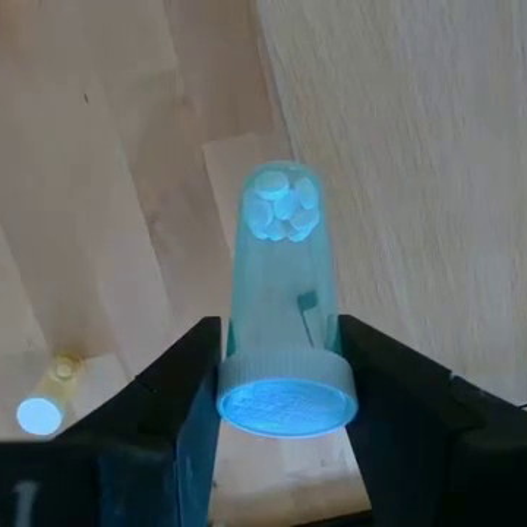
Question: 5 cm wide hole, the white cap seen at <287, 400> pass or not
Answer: Yes

